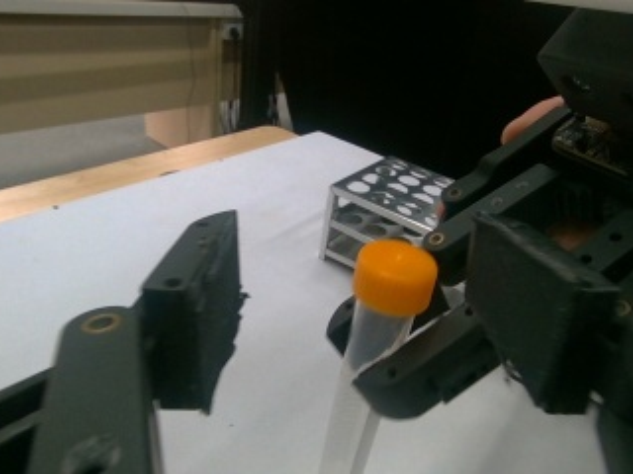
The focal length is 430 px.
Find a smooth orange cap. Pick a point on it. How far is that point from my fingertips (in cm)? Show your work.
Where the fingertips would meet: pixel (348, 244), depth ≈ 11.2 cm
Smooth orange cap: pixel (396, 271), depth ≈ 10.5 cm
Ahead = object depth - fingertip depth = 10.5 - 11.2 = -0.7 cm
Right of the fingertips ≈ 1.1 cm
Down from the fingertips ≈ 0.7 cm
Straight-line distance = √(ahead² + right² + down²) = √((-0.7)² + 1.1² + 0.7²) = 1.5 cm
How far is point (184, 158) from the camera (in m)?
0.577
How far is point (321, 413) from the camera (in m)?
0.252
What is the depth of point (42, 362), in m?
0.258
